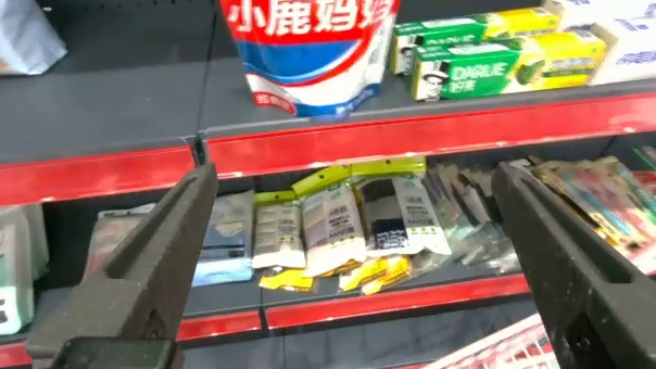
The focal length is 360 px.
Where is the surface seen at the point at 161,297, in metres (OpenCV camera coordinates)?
(-0.039, 0.027, 0.084)

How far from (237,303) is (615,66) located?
63.7cm

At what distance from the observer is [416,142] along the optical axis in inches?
13.79

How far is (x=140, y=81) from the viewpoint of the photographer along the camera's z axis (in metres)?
0.398

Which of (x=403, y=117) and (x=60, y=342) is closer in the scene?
(x=60, y=342)

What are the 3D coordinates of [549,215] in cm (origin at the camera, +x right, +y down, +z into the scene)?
(6.2, 0.9, 10.1)

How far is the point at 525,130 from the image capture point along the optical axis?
1.220 ft

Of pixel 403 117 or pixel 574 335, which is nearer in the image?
pixel 574 335

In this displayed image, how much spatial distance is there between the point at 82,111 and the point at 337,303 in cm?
50.6

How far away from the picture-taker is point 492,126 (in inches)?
14.28

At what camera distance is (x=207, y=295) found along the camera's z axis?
665mm

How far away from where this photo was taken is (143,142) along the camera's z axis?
0.320m

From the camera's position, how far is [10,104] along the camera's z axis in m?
0.371

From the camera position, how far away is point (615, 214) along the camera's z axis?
83.3 cm

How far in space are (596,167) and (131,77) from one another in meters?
1.021

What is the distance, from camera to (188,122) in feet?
1.113

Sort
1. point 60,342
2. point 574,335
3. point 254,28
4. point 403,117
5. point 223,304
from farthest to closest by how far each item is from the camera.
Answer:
point 223,304
point 403,117
point 254,28
point 574,335
point 60,342

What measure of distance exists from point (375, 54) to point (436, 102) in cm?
8.2

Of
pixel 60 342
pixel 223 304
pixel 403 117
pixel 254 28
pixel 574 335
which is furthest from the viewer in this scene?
pixel 223 304

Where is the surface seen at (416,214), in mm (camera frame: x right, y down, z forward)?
(164, 57, 676)

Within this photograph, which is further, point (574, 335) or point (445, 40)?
point (445, 40)

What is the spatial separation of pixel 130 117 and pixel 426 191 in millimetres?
551

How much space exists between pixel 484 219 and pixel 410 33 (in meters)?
0.516
